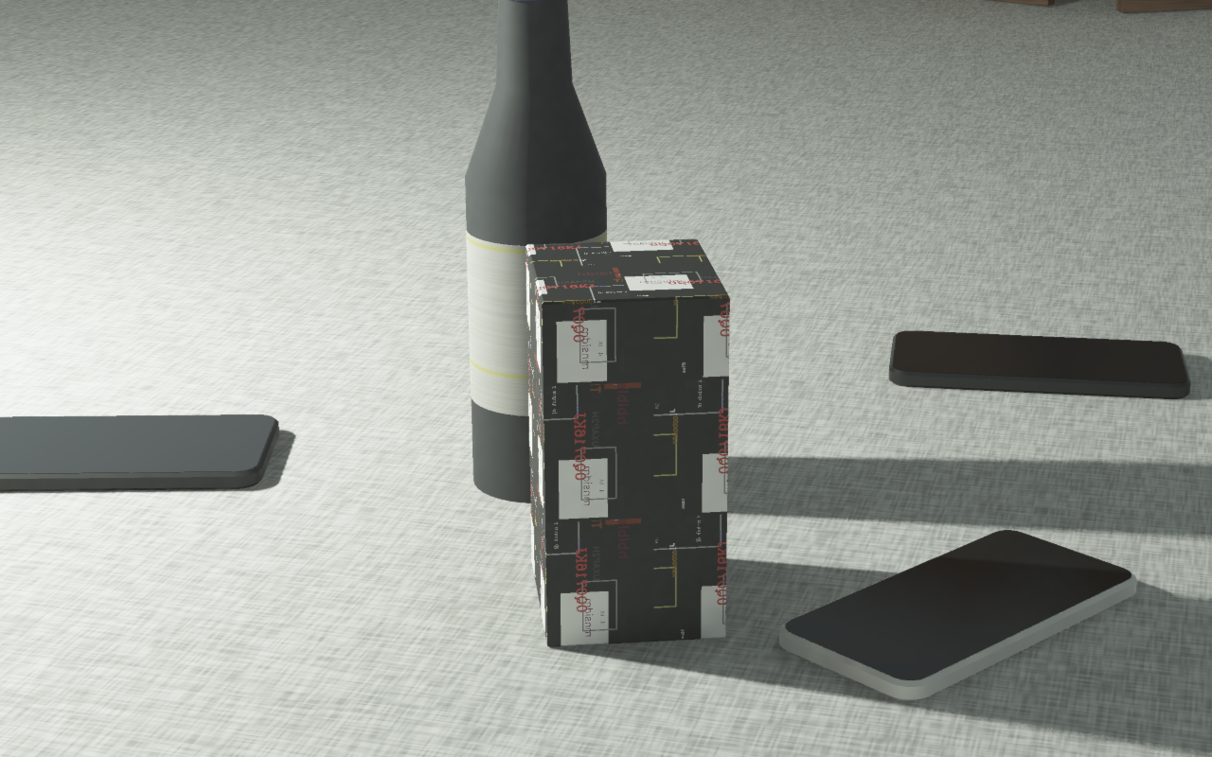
**Question:** Which sits in front relative to the camera, the box at (x=628, y=440) or the phone at (x=1039, y=364)?
A. the phone B. the box
**Answer:** B

**Question:** how far is it the spot at (x=697, y=331) to the phone at (x=1039, y=364)
A. 8 centimeters B. 4 centimeters C. 36 centimeters D. 17 centimeters
**Answer:** C

**Question:** What's the z-distance of the spot at (x=697, y=331) from the camera?
A. 35 centimeters B. 52 centimeters C. 77 centimeters
**Answer:** C

**Question:** quick q: the spot at (x=34, y=78) farther from cam than the spot at (x=691, y=324)?
A. No B. Yes
**Answer:** B

**Question:** Give me the depth of the spot at (x=169, y=467).
A. 199 centimeters B. 96 centimeters
**Answer:** B

